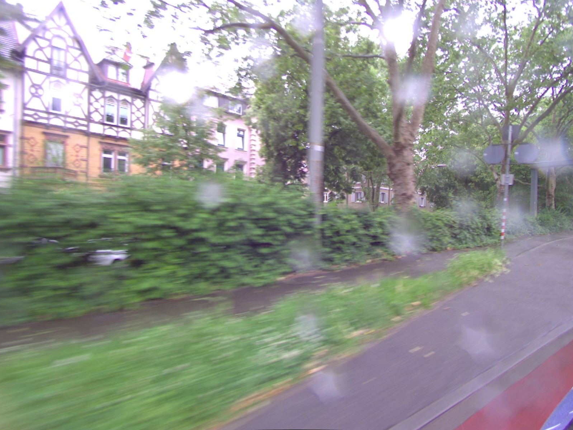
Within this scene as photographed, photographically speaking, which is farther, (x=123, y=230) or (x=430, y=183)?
(x=430, y=183)

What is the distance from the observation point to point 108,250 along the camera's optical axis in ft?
17.0

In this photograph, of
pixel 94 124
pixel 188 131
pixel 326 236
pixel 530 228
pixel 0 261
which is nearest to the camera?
pixel 0 261

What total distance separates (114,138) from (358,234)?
2541 cm

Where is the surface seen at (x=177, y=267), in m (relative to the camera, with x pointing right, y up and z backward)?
(-1.77, -0.82, -5.84)

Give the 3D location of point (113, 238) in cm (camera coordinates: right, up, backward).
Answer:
(-251, -33, -527)

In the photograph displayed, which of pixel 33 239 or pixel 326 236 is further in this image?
pixel 326 236

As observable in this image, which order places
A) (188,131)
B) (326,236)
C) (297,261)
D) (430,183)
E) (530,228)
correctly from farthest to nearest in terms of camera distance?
(430,183) → (530,228) → (188,131) → (326,236) → (297,261)

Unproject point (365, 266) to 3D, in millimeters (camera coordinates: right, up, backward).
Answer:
(1981, -1246, -8848)

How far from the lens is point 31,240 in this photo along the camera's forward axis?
5229 mm

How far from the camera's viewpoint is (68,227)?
5.04 m

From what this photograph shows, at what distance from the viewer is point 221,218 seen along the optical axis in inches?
251

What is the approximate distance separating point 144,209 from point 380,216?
21.6 feet

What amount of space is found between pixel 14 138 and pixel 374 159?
24.5 metres

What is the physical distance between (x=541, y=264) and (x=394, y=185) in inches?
183

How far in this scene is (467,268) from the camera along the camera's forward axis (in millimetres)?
7752

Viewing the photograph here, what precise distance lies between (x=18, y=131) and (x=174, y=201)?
2481 cm

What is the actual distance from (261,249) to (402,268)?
358cm

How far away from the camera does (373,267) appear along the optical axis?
882cm

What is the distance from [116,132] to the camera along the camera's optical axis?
93.2ft

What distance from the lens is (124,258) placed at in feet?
18.7

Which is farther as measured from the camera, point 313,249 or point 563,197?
point 563,197

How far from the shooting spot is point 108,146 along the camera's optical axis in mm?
28213
